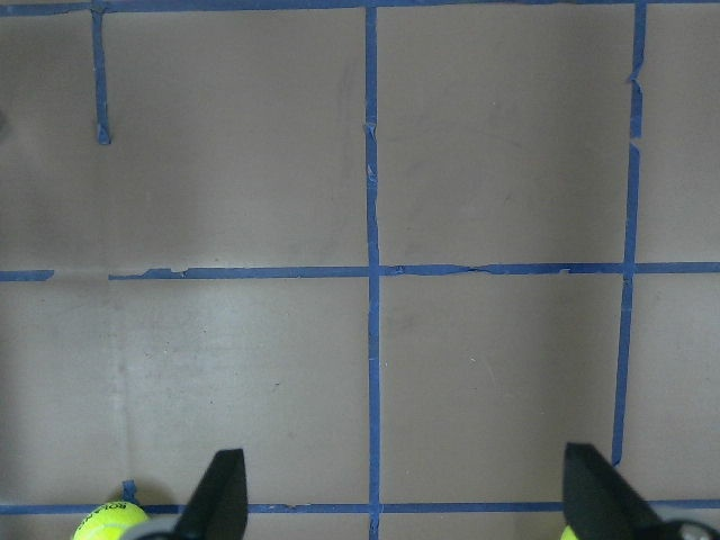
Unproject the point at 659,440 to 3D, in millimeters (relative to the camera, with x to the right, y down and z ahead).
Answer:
(287, 171, 508)

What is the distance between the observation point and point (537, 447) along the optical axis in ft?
1.67

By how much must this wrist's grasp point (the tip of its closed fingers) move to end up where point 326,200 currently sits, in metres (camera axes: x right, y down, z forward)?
(-0.048, -0.121, 0.319)

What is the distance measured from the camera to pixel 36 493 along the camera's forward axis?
20.49 inches

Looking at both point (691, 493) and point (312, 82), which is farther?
point (691, 493)

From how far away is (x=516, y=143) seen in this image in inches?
18.54

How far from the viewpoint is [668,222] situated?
0.48 m

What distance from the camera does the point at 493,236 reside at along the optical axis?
48.2 centimetres

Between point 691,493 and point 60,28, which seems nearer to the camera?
point 60,28

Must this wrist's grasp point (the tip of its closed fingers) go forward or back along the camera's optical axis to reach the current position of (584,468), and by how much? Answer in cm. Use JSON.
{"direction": "back", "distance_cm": 2.8}

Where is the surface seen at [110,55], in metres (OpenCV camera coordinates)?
(-0.229, -0.188, 0.463)

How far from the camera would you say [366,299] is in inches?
19.33

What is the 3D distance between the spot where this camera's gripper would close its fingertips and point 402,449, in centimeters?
37.2

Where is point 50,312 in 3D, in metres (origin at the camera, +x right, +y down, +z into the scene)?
(-0.302, 0.044, 0.495)

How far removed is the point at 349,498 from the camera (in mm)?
518

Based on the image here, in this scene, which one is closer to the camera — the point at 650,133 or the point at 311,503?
the point at 650,133

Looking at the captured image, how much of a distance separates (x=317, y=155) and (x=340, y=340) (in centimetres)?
17.4

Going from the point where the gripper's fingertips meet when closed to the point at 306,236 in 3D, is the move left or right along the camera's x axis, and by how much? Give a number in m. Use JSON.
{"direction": "left", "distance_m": 0.067}

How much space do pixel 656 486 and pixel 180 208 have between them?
0.54 metres

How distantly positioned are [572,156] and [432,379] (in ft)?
0.80

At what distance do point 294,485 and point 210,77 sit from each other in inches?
15.62

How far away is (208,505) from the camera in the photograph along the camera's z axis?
0.379ft

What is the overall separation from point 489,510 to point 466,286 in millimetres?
229

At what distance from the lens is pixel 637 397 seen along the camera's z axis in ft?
1.65

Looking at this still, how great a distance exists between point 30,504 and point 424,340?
0.43 m
